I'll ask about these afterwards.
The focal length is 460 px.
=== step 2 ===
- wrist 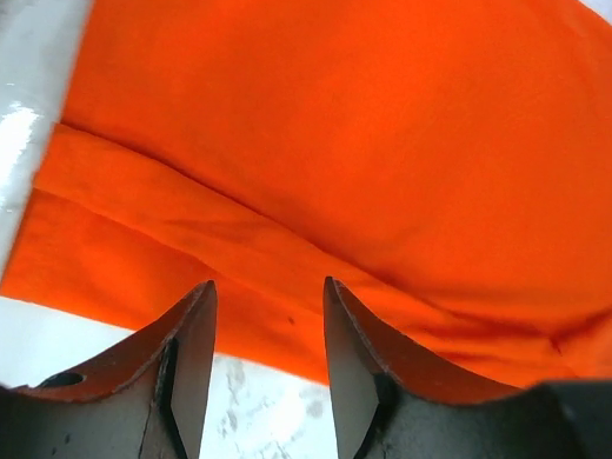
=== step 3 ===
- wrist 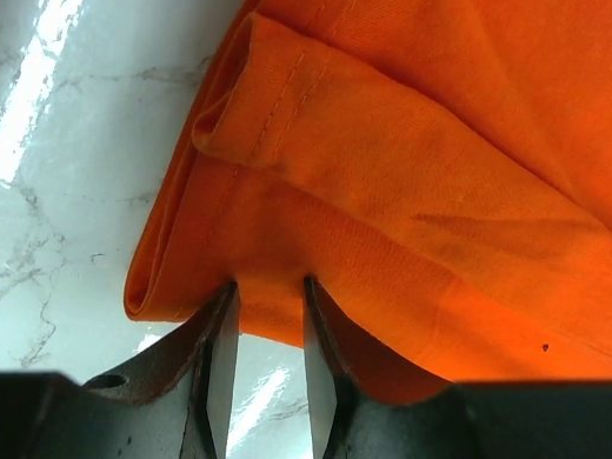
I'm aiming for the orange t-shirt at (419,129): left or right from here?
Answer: Right, as far as I can tell.
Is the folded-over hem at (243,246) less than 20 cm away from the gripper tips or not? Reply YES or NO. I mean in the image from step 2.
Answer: YES
